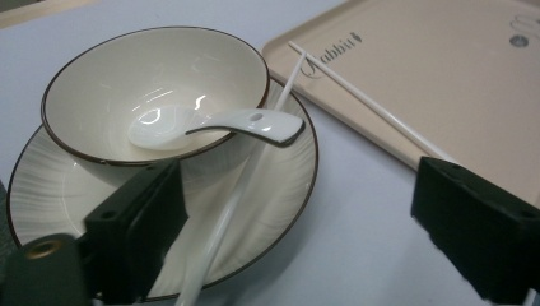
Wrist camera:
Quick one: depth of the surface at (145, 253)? The depth is 6.8 centimeters.
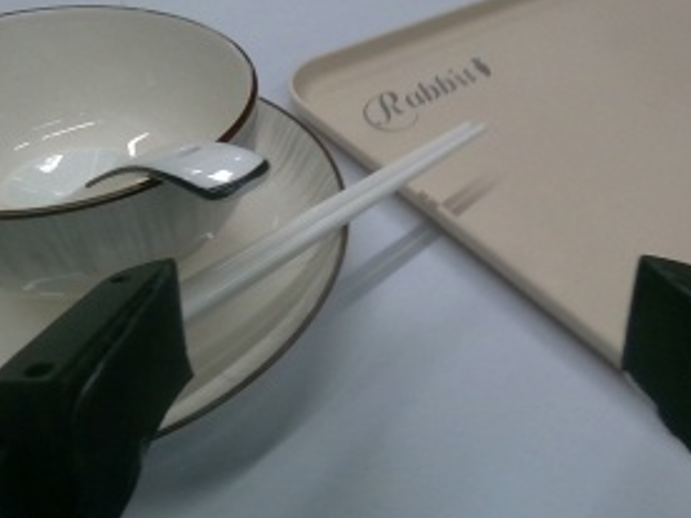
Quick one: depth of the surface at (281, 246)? The depth is 17.6 centimeters.
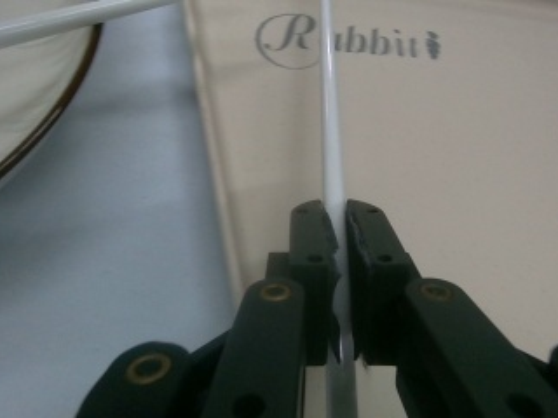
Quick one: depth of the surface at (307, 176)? The depth is 13.7 centimeters.
